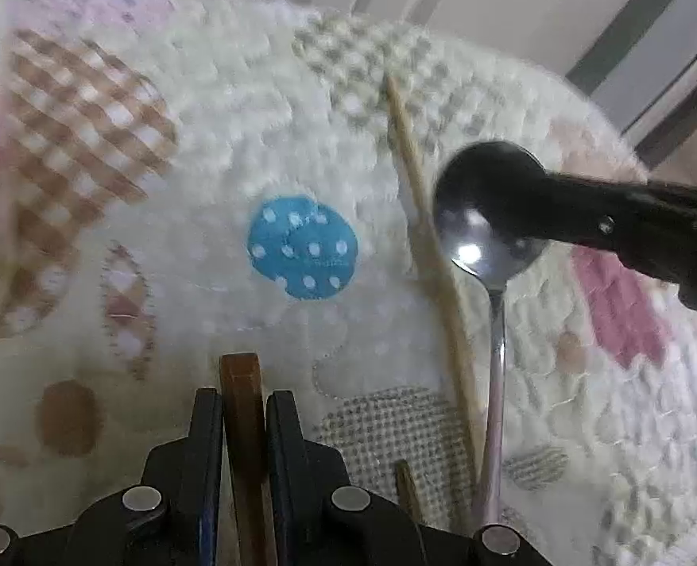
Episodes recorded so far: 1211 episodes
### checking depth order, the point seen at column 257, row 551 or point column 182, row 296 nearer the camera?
The point seen at column 257, row 551.

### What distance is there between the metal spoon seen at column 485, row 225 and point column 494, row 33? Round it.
Around 61cm.

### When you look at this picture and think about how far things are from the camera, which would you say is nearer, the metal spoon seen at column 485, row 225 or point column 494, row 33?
The metal spoon seen at column 485, row 225.

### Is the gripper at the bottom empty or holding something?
It has a brown wooden stick between its jaws.

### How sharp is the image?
The image is somewhat soft and blurry, especially toward the edges.

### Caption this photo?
Robot gripper above a patterned quilt with a spoon and sticks

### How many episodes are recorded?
1211 episodes

